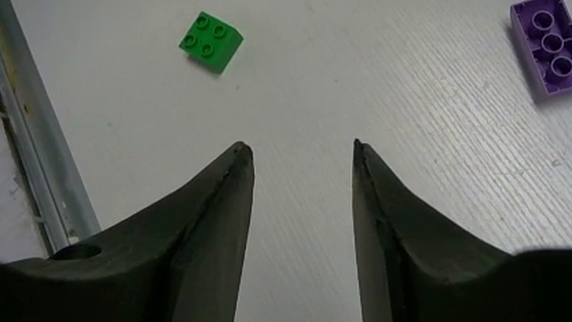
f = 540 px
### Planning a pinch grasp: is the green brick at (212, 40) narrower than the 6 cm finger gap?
yes

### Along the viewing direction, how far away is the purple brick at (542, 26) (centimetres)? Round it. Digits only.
35

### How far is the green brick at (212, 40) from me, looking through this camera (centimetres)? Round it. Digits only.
39

